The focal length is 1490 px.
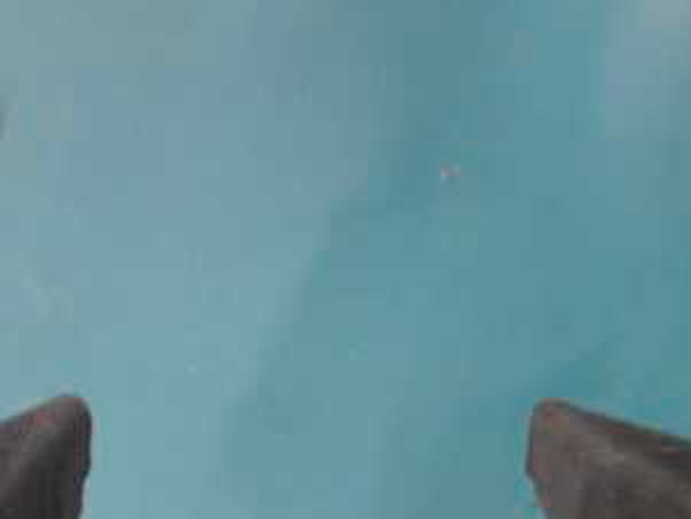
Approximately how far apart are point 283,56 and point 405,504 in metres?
0.072

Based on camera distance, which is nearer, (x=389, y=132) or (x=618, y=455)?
(x=618, y=455)

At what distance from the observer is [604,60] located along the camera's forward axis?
0.247 meters

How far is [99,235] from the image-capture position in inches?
8.86

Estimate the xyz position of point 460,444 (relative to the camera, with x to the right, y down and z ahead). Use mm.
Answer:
(18, 29, 231)

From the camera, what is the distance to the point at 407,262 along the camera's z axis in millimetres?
234

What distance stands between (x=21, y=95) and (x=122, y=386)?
1.85 inches

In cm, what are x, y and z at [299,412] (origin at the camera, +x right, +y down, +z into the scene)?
(-0.7, 2.3, 22.7)

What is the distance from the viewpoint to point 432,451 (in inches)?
9.06

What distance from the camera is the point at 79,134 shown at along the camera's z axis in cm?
22.7

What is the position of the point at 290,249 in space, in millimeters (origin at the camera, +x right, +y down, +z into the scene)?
(-8, -2, 231)

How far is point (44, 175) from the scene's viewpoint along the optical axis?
0.225 meters

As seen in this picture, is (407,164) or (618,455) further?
(407,164)

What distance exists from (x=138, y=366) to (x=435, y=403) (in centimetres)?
4.6

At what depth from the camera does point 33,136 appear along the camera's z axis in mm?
225

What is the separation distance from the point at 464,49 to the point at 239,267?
5.1 cm

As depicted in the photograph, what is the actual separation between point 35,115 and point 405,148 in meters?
0.058

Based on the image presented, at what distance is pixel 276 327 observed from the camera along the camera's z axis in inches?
8.99

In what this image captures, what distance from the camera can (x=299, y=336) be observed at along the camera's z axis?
0.229 meters

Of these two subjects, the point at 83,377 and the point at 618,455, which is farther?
the point at 83,377

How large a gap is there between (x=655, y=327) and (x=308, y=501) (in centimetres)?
6.2
